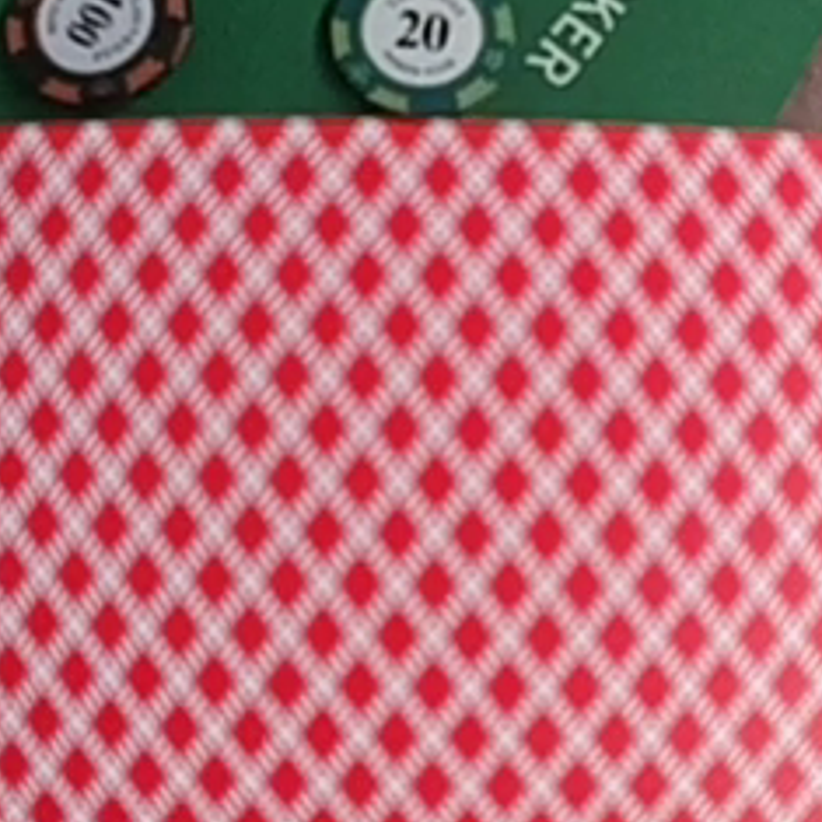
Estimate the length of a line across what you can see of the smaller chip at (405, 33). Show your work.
True size ≈ 4.1 cm
Opposite edges: (330, 33), (515, 33)
Apparent size = 515 − 330 = 185 px
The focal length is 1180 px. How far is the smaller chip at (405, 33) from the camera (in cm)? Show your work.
Distance = focal length × true size ÷ apparent size = 1180 × 4.1 ÷ 185 = 26.2 cm
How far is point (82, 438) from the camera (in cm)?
6.2
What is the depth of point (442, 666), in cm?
6.2
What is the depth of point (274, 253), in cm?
6.3
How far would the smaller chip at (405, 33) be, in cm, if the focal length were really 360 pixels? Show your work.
Distance = focal length × true size ÷ apparent size = 360 × 4.1 ÷ 185 = 8.0 cm
